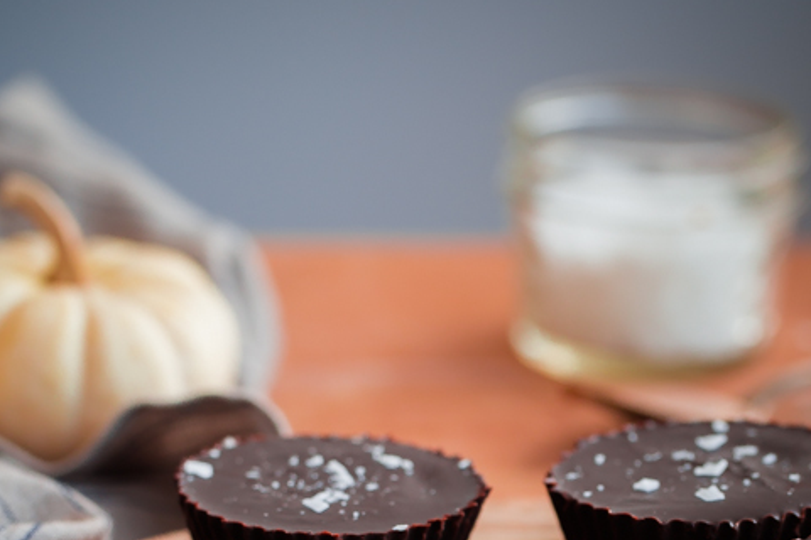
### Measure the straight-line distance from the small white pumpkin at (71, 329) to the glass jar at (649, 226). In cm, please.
17.2

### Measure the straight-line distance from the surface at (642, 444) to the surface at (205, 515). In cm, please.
11.0

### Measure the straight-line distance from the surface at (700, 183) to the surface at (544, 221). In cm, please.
4.9

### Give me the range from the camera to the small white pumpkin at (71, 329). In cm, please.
65.8

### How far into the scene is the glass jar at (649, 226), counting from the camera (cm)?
69.7

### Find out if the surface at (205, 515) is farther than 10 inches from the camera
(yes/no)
Yes

